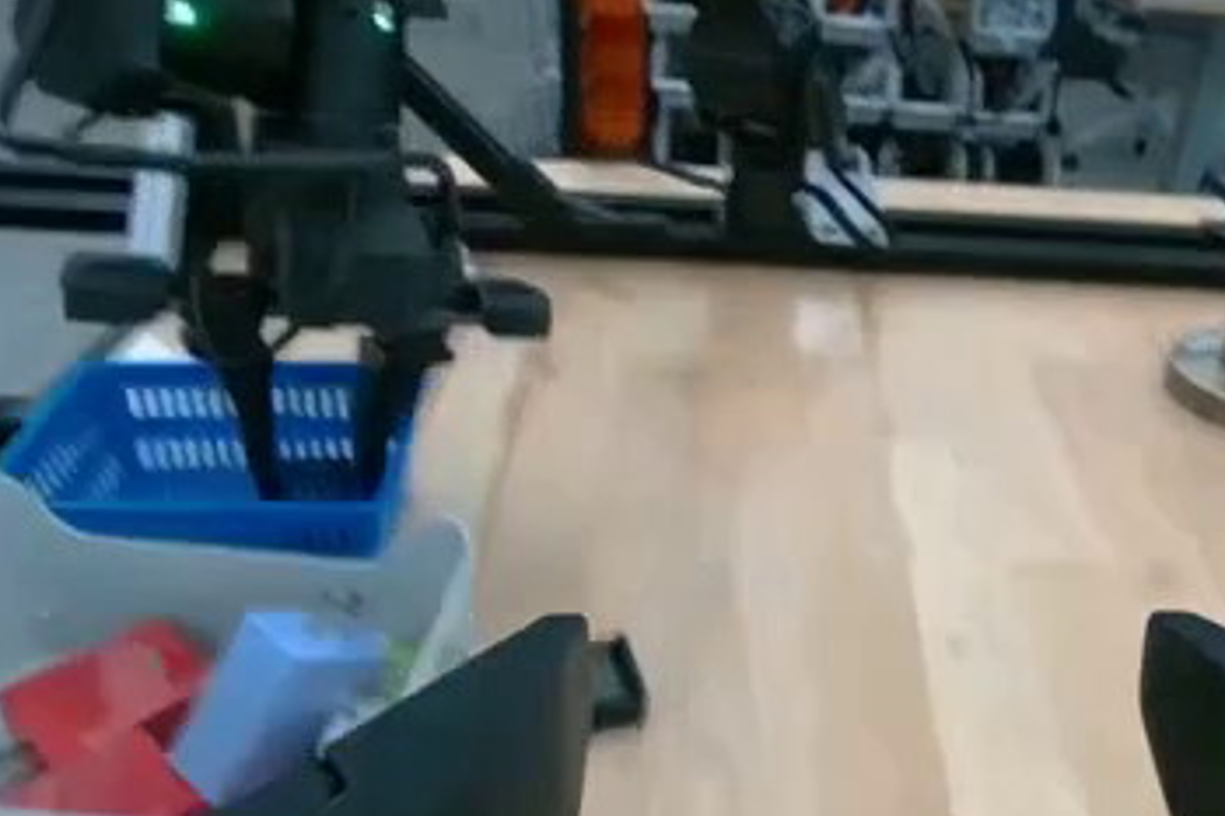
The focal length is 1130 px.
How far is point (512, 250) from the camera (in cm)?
76.5
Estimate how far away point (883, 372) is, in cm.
66.2
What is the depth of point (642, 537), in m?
0.519
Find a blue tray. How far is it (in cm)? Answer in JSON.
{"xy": [124, 453], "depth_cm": 52.6}
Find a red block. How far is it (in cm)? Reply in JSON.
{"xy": [124, 688], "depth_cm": 38.0}
